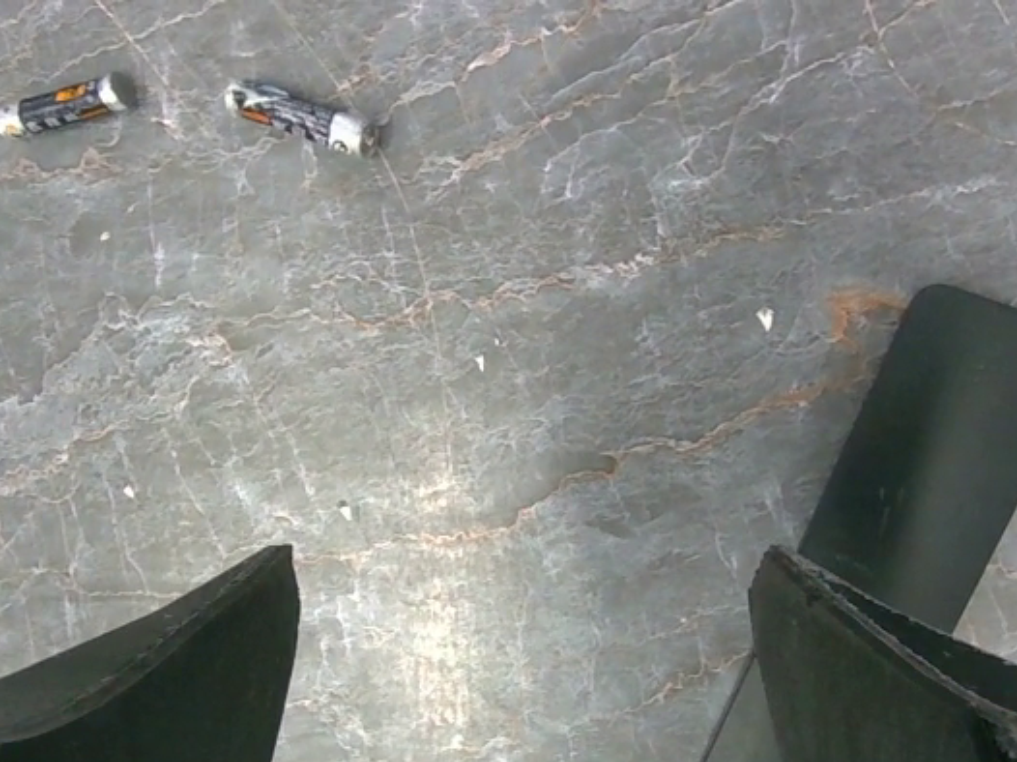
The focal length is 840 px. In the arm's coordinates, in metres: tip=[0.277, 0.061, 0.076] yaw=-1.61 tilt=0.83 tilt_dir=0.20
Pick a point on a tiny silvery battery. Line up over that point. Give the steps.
Tiny silvery battery: pixel (95, 97)
Going straight down, the gripper lands at: (594, 507)
Offset right in the image ≈ -0.140 m
Offset up in the image ≈ 0.113 m
Image right, in the arm's axes = (cos(yaw), sin(yaw)) = (cos(-1.61), sin(-1.61)) = (-0.039, -0.999)
Image up, in the arm's axes = (-sin(yaw), cos(yaw)) = (0.999, -0.039)
Move = offset right * image right + offset up * image up = -0.140 * (-0.039, -0.999) + 0.113 * (0.999, -0.039) = (0.118, 0.135) m
New position = tip + move = (0.277, 0.061) + (0.118, 0.135) = (0.395, 0.196) m
Length of the move = sqrt(0.118^2 + 0.135^2) = 0.179 m
Already lined up (within 0.02 m)? 0.179 >= 0.02, so no
